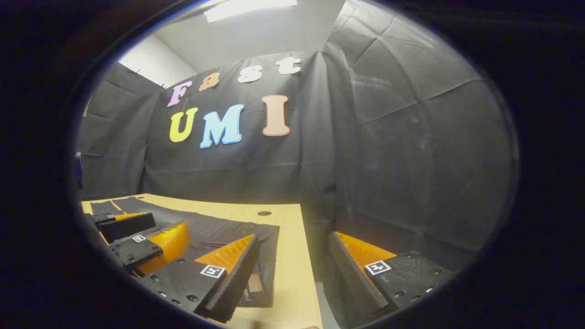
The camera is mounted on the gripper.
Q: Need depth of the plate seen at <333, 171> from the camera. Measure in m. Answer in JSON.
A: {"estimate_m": null}
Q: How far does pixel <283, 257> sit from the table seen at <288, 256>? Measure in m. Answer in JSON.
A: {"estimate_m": 0.011}
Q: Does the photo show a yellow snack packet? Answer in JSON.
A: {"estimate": false}
